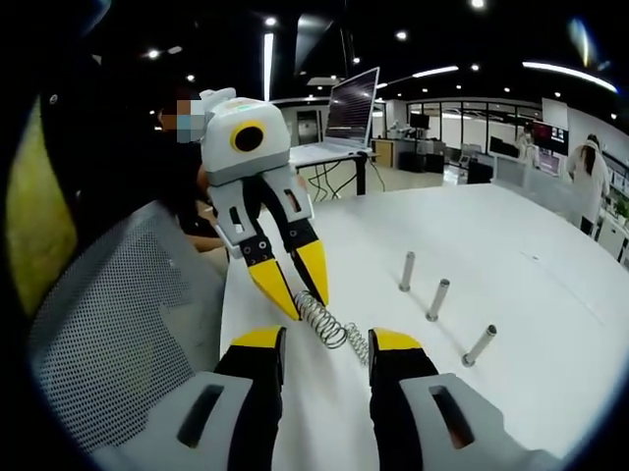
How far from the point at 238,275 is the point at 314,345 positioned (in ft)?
0.609

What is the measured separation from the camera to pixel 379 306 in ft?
0.812

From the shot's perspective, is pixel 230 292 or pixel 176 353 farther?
pixel 230 292

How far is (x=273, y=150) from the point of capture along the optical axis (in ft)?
0.520

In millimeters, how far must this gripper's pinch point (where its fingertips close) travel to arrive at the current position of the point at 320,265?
50

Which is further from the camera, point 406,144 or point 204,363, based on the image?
point 406,144

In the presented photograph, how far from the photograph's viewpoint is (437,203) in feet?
1.802

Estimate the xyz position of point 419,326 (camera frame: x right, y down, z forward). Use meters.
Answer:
(0.113, 0.101, 0.211)

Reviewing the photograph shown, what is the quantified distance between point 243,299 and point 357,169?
2.029 feet

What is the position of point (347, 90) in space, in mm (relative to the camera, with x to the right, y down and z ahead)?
(83, -493, 555)

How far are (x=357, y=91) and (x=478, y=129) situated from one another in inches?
230.87

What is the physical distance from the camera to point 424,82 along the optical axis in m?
4.009

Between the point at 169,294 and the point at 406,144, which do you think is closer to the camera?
the point at 169,294

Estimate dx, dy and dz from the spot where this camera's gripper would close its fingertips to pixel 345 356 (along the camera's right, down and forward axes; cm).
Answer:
(2.0, 5.8, 6.4)

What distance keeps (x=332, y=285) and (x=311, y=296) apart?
0.151 m

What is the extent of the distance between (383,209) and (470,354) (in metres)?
0.430

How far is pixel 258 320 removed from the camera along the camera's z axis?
0.240 metres

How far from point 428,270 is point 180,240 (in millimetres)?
382

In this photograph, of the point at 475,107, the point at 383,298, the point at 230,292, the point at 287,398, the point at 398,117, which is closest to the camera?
the point at 287,398

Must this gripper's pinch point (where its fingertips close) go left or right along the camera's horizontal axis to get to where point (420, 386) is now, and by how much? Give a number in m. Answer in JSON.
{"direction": "right", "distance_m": 0.030}

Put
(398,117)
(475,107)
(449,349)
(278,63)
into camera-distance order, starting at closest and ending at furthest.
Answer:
(449,349)
(278,63)
(475,107)
(398,117)

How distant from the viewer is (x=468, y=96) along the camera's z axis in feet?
11.446

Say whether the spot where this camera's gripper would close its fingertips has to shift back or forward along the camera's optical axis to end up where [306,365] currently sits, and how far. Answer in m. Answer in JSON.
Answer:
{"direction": "forward", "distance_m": 0.058}

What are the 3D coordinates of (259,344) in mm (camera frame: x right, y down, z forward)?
(-29, 49, 86)

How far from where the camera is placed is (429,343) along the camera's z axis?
0.187 m

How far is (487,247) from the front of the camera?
12.98 inches

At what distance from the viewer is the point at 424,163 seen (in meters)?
4.089
